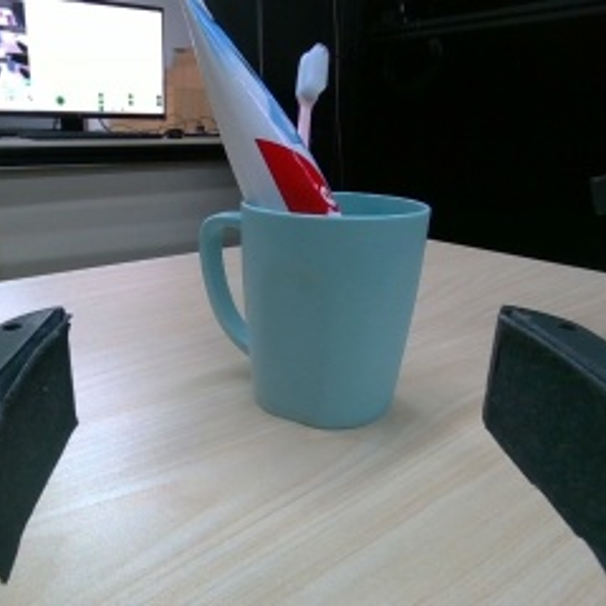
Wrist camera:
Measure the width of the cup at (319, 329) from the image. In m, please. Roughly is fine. 0.10 m
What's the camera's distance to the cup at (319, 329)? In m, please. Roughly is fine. 0.24 m
